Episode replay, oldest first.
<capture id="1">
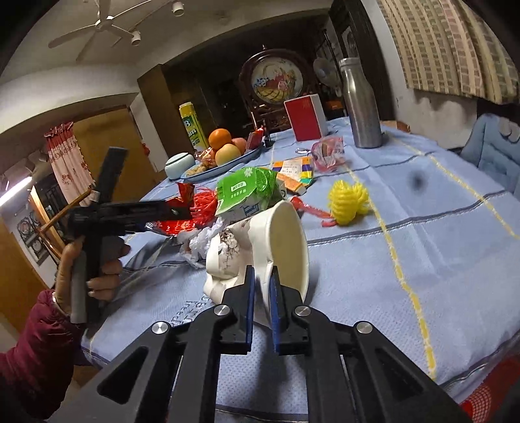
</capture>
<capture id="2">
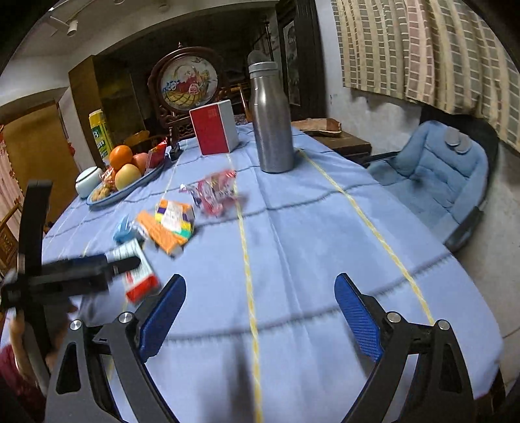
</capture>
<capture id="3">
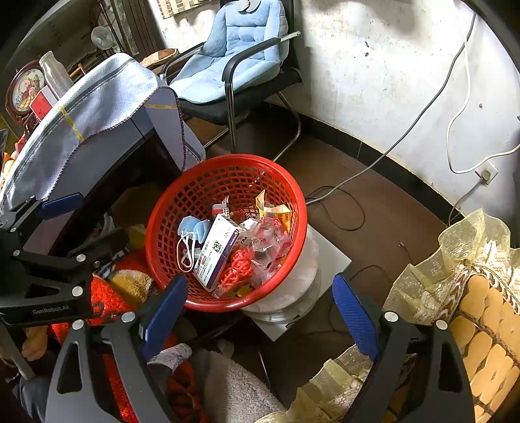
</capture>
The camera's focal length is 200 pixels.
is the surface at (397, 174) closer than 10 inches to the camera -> no
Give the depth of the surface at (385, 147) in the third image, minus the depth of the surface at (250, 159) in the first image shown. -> 6.0 inches
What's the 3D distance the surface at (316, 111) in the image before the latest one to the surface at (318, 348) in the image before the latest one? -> about 74.1 inches
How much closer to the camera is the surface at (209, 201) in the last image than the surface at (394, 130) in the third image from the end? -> 3.6 inches
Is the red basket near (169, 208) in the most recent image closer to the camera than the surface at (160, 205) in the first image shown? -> no
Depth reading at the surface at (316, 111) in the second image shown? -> about 62.3 inches
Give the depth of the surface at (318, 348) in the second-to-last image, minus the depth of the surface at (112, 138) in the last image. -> -1.8 inches
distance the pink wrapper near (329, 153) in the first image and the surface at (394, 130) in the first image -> about 11.6 inches
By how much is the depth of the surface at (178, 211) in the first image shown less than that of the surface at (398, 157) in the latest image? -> 18.9 inches
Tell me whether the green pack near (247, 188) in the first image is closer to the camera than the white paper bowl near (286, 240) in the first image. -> no
